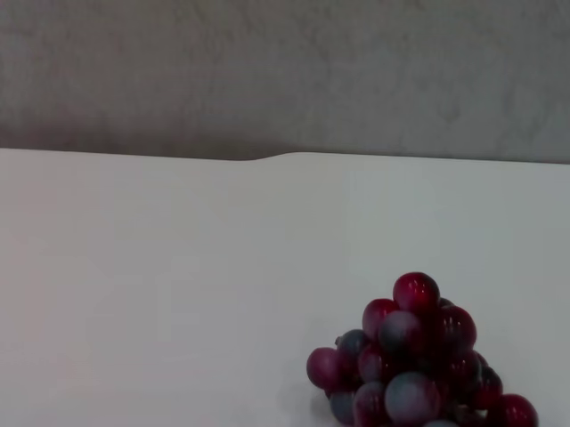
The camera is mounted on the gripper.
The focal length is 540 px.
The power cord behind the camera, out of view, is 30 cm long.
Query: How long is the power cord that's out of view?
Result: 30 cm
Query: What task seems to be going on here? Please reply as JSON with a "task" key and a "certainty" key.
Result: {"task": "possibly approaching or picking up a bunch of grapes", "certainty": "low"}
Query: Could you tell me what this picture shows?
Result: A bunch of dark red and purple grapes sits near the bottom right of a plain white surface, with a mottled grey area behind it.
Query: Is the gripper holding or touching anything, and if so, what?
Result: No gripper is visible in the photo, and nothing can be seen being held.
Query: What distance is the grape at (414, 365) from the camera at?
Result: approximately 23.1 centimeters
